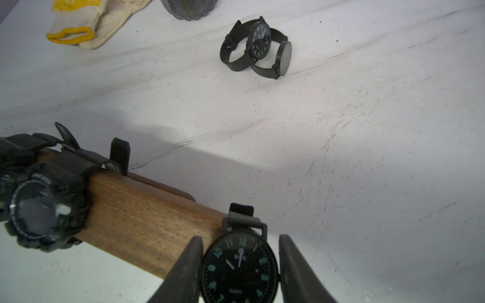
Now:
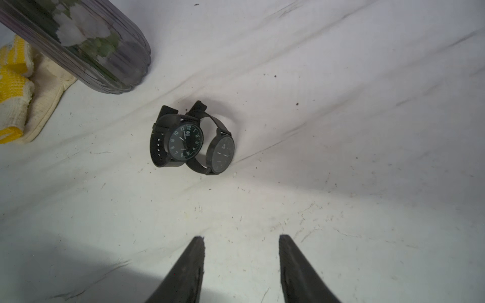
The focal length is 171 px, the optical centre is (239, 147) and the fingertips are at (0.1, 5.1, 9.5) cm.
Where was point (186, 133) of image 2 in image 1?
[263, 33]
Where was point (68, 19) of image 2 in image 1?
out of view
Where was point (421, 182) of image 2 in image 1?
[427, 94]
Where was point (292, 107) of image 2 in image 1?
[333, 42]
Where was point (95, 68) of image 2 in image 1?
out of view
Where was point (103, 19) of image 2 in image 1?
out of view
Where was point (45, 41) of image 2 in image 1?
out of view
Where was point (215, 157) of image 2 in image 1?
[282, 58]
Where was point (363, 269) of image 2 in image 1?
[388, 146]
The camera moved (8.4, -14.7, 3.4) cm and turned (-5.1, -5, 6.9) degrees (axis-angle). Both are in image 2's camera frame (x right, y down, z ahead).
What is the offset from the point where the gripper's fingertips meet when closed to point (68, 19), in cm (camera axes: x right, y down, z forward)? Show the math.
Same point in image 1: out of view, so can't triangulate
Estimated depth ~ 16.1 cm
Right of the camera ~ -16.2 cm
Down from the camera ~ -11.3 cm
From the fingertips = (right, down, depth) - fingertips = (-16.2, -11.3, 16.1) - (0.1, 5.1, 9.5) = (-16.3, -16.4, 6.6) cm
If I closed now, would that point be between the fingertips? no
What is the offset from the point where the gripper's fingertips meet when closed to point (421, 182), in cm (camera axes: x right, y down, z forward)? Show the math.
Same point in image 1: (427, 94)
Lens distortion: small
Without the rotation = (427, 94) rotated by (5.1, 5, -6.9) degrees = (462, 43)
Disparity in y = 43 - 182 = -139 px
Pixels from centre = 43 - 147 = -104 px
Depth = (focal length * move down - pixels from centre * move ahead) / disparity = (171 * (-14.7) - (-104) * 3.4) / (-139) = (-2513.7 - (-353.6)) / (-139) = -2160.1 / (-139) = 15.5 cm
Right of the camera ~ 16.6 cm
Down from the camera ~ 3.0 cm
From the fingertips = (right, down, depth) - fingertips = (16.6, 3.0, 15.5) - (0.1, 5.1, 9.5) = (16.5, -2.1, 6.0) cm
If I closed now, would that point be between the fingertips? no
